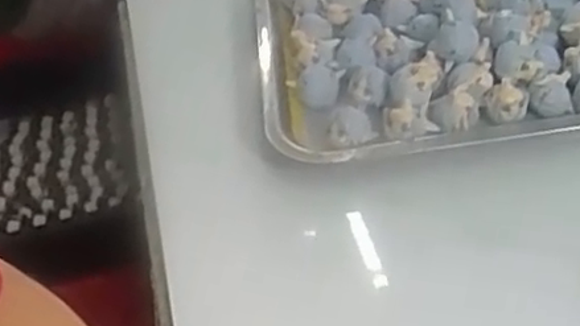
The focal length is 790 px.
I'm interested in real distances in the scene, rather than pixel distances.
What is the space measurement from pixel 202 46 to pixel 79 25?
2.157 ft

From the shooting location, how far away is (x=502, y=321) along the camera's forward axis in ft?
1.34

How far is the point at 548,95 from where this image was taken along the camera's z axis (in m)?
0.48

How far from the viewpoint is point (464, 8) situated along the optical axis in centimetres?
54.0

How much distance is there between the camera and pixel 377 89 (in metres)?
0.50

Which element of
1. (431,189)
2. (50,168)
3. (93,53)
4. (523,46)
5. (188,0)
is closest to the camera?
(431,189)

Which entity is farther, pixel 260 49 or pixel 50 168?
pixel 50 168

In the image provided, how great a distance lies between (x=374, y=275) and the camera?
0.46 m

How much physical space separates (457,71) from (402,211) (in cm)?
10.0

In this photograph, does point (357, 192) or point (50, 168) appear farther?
point (50, 168)

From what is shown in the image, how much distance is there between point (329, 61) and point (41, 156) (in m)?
0.60

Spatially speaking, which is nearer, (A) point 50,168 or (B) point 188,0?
(B) point 188,0

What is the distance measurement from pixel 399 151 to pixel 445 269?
77mm

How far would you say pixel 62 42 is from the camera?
3.985 ft

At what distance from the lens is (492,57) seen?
491 millimetres

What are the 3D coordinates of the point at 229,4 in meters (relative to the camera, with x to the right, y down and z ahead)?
(-0.044, -0.118, 0.613)

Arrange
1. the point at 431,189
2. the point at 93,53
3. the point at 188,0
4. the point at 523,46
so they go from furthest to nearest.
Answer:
1. the point at 93,53
2. the point at 188,0
3. the point at 523,46
4. the point at 431,189

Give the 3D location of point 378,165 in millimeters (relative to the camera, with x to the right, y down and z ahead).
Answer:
(53, 2, 465)

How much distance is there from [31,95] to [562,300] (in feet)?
3.23

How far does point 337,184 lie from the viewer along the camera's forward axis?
1.560ft

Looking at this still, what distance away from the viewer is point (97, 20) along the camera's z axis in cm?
118.4

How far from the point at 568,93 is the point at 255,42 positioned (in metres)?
0.22

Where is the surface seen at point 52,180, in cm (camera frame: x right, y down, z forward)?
(-28.1, 2.2, 99.1)
